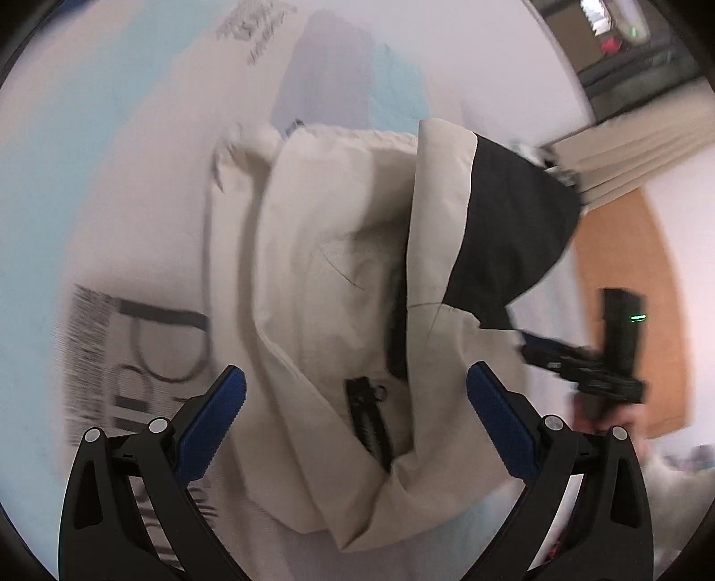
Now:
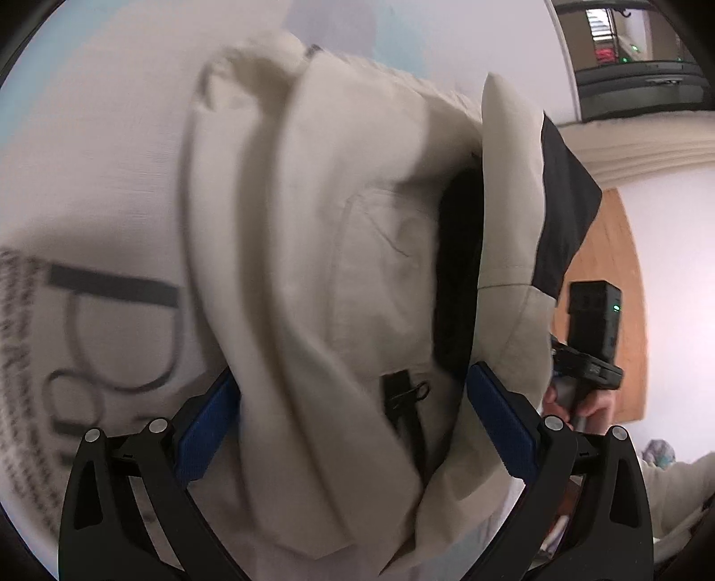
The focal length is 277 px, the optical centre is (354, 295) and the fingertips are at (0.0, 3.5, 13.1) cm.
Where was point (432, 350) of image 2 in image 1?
[385, 361]
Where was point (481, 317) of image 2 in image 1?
[408, 332]
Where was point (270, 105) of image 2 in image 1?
[259, 184]
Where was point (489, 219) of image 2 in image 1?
[410, 252]
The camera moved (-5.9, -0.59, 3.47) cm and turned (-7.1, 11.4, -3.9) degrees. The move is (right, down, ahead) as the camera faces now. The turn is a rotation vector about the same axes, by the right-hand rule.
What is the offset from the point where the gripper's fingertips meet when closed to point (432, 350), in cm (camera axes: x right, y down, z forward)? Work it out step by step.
Match in image 1: (385, 361)
Lens distortion: small
Corrected for the turn = (385, 361) rotated by (7.1, -11.4, 3.9) degrees = (326, 326)
Disparity in x = 326 - 432 = -106 px
Pixels from centre = 326 - 354 = -28 px
Depth = (focal length * move right - pixels from centre * move ahead) / disparity = (277 * (-5.9) - (-28) * 3.47) / (-106) = (-1634.3 - (-97.16)) / (-106) = -1537.14 / (-106) = 14.5 cm
Right of the camera ~ 4.2 cm
Down from the camera ~ 3.0 cm
From the fingertips = (right, down, depth) - fingertips = (4.2, 3.0, 14.5) - (0.0, 3.5, 13.1) = (4.2, -0.5, 1.4) cm
Is that point where the fingertips would close? maybe
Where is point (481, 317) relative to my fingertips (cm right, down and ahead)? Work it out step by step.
Match in image 1: (408, 332)
Lens distortion: small
Corrected for the turn = (408, 332) rotated by (7.1, -11.4, 3.9) degrees = (351, 299)
Disparity in x = 351 - 481 = -130 px
Pixels from centre = 351 - 354 = -3 px
Depth = (focal length * move right - pixels from centre * move ahead) / disparity = (277 * (-5.9) - (-3) * 3.47) / (-130) = (-1634.3 - (-10.41)) / (-130) = -1623.89 / (-130) = 12.5 cm
Right of the camera ~ 6.2 cm
Down from the camera ~ 1.0 cm
From the fingertips = (right, down, depth) - fingertips = (6.2, 1.0, 12.5) - (0.0, 3.5, 13.1) = (6.2, -2.5, -0.6) cm
Is that point where the fingertips would close? no
